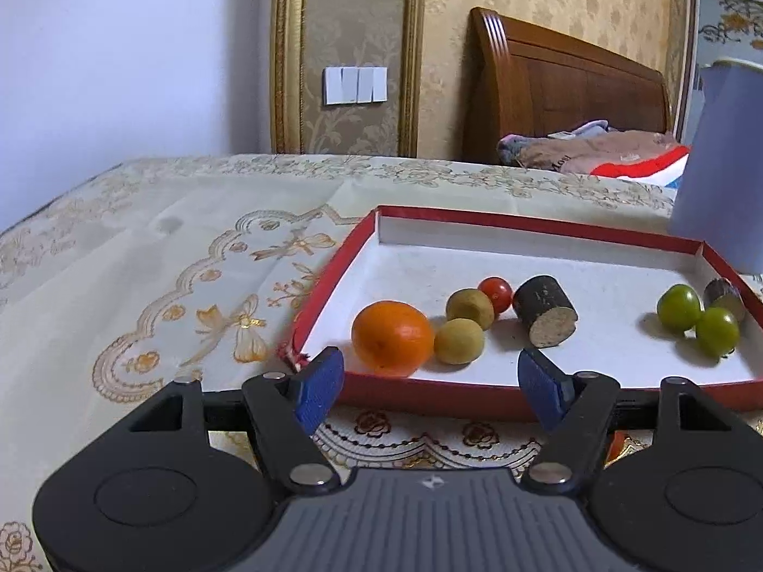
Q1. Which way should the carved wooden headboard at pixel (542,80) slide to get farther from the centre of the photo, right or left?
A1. Right.

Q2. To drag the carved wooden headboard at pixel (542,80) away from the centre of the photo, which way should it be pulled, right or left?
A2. Right.

